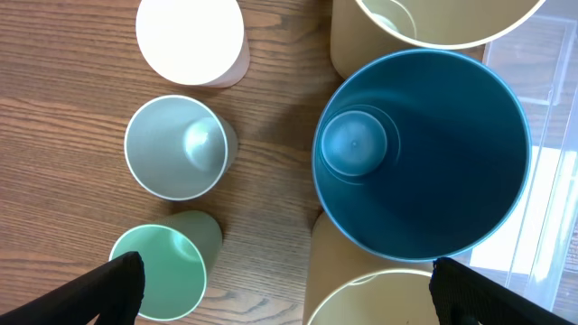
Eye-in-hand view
Prompt: Relative to the mint cup at (177,243), is the camera's pointing error a leftward one? Answer in JSON.
Response: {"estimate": "no"}

Prompt: Keeping the mint cup at (177,243) visible while masking the big blue cup at (422,141), from which side of the image should a card slide in: left or right? Answer in JSON.
Response: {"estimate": "right"}

Prompt: Ranking the objects by how close they appear to the image's bottom edge, closest first, does the mint cup at (177,243) rank above the big blue cup at (422,141)? Answer in JSON.
Response: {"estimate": "yes"}

Prompt: If fog creeps into the image from the top edge, which of the big blue cup at (422,141) or the mint cup at (177,243) is swallowed first? Answer in JSON.
Response: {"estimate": "the big blue cup"}

